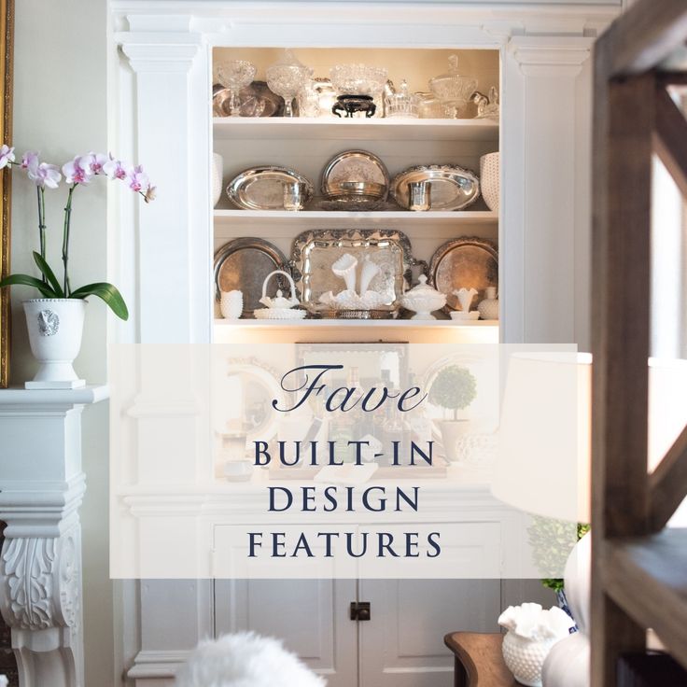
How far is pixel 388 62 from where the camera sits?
2828mm

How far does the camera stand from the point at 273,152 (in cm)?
280

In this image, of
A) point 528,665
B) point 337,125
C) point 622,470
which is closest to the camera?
point 622,470

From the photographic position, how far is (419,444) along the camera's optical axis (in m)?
2.64

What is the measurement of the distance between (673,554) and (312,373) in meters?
2.41

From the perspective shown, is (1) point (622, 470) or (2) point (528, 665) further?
(2) point (528, 665)

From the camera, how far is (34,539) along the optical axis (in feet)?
6.80

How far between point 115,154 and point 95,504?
1094mm

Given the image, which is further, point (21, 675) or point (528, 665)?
point (21, 675)

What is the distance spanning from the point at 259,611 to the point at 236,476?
45 cm

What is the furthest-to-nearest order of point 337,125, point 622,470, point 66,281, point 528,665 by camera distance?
1. point 337,125
2. point 66,281
3. point 528,665
4. point 622,470

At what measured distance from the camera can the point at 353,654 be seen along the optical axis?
2449mm

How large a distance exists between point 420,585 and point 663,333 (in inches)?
44.0

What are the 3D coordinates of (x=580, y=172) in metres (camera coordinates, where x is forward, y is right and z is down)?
(2.40, 0.77, -0.56)

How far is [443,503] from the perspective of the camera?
8.02ft

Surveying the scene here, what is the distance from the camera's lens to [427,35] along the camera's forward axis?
2373mm

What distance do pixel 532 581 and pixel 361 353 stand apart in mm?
991

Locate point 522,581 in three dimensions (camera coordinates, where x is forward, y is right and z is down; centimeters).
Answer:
(246, 59, 79)

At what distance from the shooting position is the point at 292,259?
2.79 m

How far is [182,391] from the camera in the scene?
2369mm

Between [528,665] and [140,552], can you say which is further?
[140,552]

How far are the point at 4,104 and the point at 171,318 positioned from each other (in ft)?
2.56

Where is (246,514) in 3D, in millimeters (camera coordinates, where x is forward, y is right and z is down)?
(2416, -315, 559)
